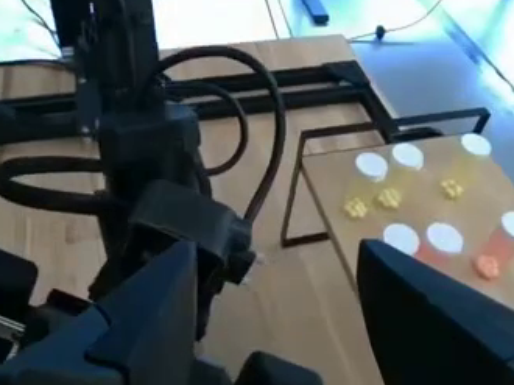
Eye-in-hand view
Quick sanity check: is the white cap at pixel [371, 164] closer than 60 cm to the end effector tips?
yes
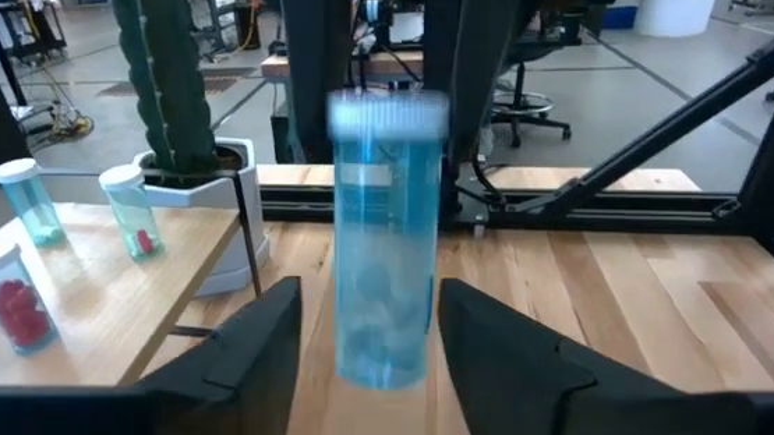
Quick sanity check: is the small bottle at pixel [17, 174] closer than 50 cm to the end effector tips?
yes
